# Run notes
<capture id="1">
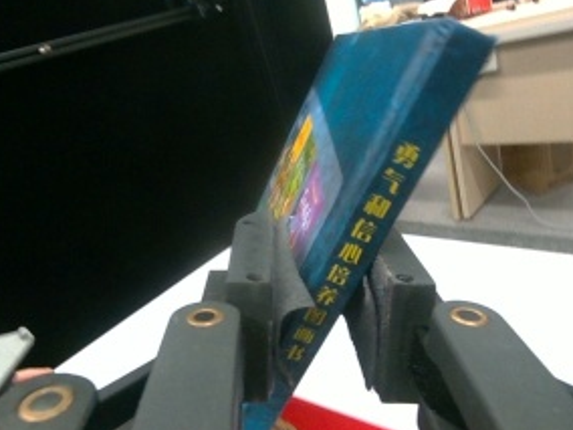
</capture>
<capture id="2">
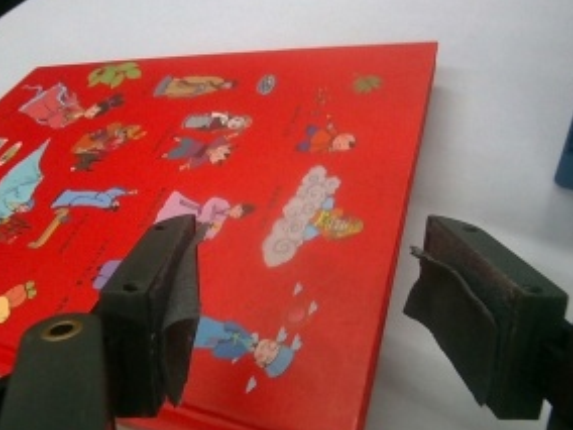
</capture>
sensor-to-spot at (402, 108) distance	0.17 metres
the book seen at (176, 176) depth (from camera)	0.17 metres
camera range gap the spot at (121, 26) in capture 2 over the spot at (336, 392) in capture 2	0.25 metres
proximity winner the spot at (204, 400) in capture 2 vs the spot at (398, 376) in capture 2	The spot at (204, 400) in capture 2
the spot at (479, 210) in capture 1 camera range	1.85 metres
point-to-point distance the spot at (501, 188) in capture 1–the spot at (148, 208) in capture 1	1.50 metres
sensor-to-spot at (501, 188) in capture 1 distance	1.96 metres
